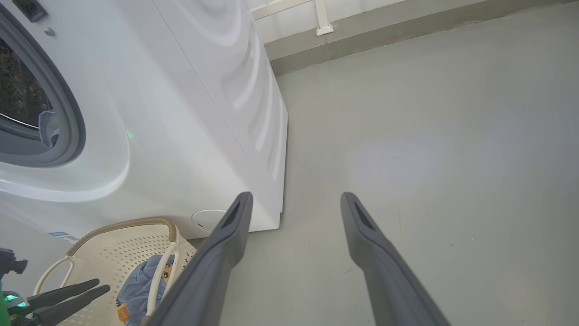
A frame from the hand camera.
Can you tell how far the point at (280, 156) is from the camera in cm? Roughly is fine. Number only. 54
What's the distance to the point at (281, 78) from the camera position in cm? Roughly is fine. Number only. 93
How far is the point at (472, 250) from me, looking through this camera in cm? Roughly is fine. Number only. 33
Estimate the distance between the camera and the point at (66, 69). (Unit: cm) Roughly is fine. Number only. 22
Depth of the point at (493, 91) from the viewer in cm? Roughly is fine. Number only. 53
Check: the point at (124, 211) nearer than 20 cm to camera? no
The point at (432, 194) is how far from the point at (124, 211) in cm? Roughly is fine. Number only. 57
